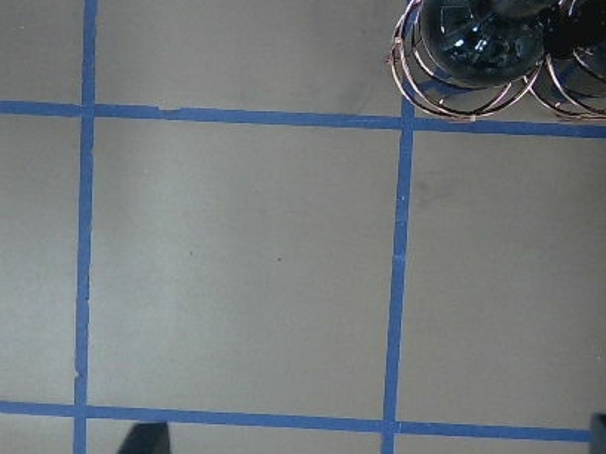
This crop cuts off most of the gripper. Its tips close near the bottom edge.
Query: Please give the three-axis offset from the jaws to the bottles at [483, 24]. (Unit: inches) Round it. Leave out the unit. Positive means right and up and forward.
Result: 3, 5, 7
